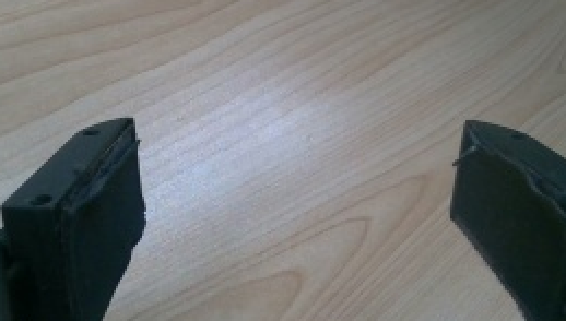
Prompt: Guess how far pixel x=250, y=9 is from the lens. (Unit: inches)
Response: 8.8 inches

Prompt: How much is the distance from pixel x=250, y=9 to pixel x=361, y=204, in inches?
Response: 4.1 inches

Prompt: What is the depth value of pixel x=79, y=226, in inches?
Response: 3.0 inches

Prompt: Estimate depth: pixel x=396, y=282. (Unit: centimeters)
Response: 18.8 centimeters

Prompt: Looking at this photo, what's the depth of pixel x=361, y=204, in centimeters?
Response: 19.8 centimeters

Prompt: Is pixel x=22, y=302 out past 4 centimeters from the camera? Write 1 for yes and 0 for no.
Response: 1

